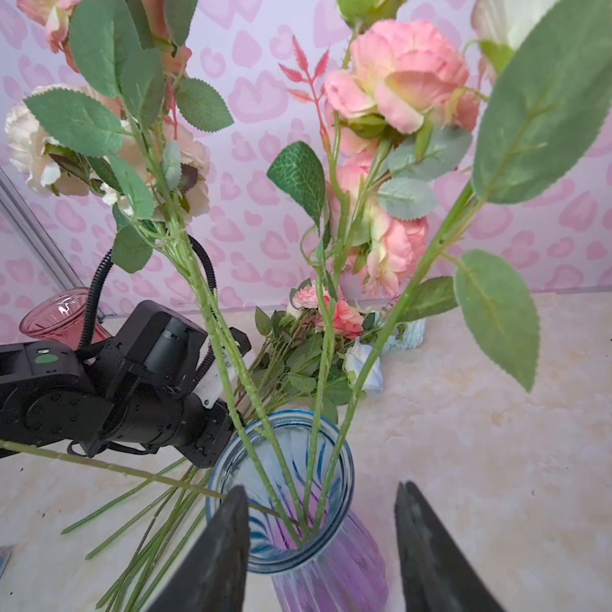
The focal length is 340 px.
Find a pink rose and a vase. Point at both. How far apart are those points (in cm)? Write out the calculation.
Pink rose: at (410, 71), depth ≈ 13.8 cm
Vase: at (328, 572), depth ≈ 25.1 cm
Gap in the image plane ≈ 27.3 cm
Depth gap = 25.1 - 13.8 = 11.3 cm
Total distance = √(gap in the image plane² + depth gap²) = √(27.3² + 11.3²) = 29.5 cm
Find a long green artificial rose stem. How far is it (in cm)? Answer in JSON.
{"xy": [66, 532], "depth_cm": 46.4}
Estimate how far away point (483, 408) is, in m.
0.47
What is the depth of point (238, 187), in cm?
64.1
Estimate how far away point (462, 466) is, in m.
0.42
